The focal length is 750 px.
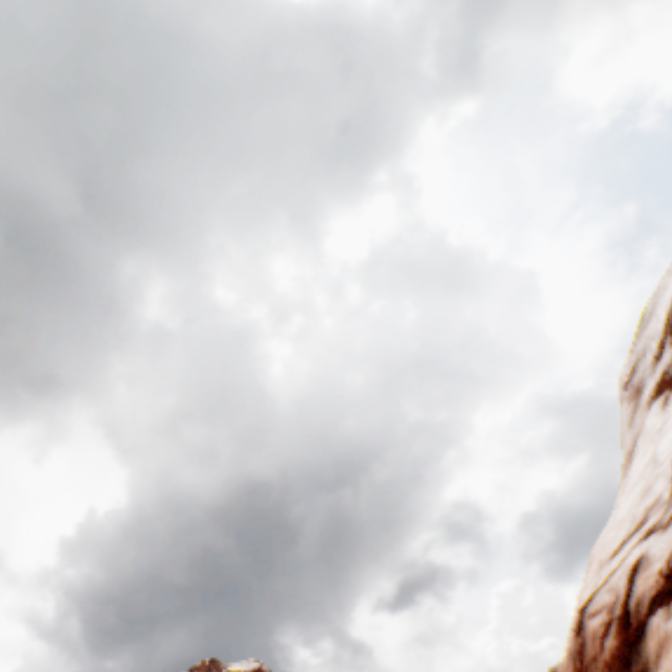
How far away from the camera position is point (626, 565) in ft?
29.1

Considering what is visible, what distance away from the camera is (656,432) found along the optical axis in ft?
40.4

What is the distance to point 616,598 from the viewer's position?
862 cm

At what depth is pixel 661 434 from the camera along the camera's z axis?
39.0 ft

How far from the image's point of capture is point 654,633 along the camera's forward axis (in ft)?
24.7
